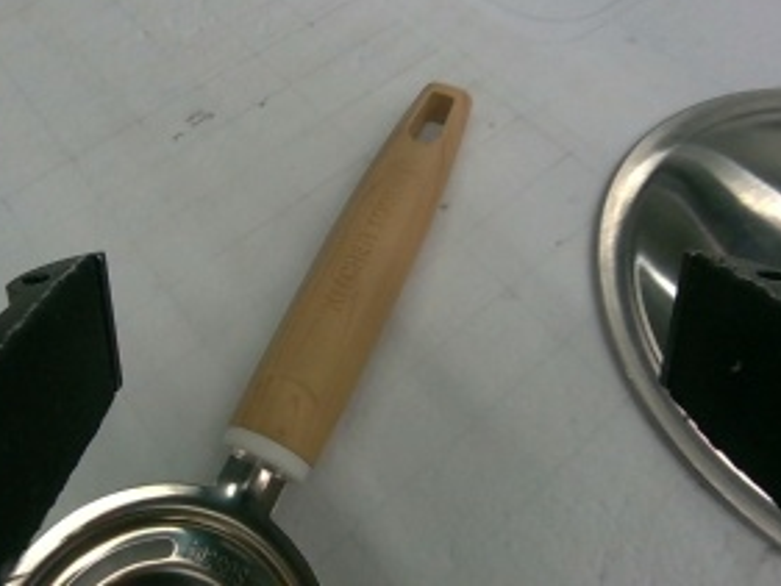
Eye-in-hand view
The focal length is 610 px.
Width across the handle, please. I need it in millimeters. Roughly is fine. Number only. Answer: 22
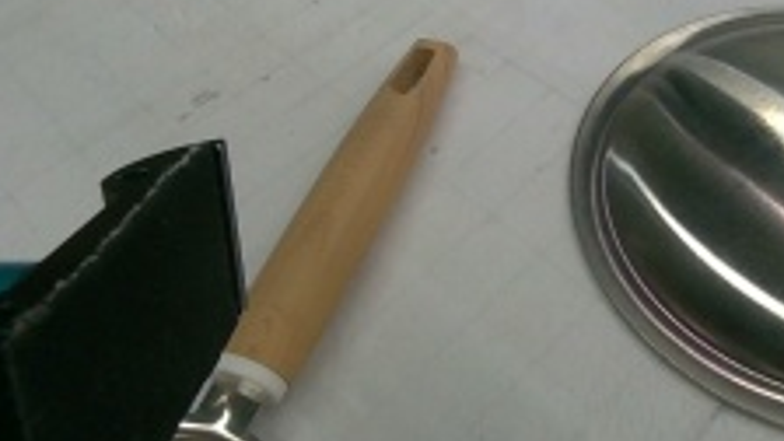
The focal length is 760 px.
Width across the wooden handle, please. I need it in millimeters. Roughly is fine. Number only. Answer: 20
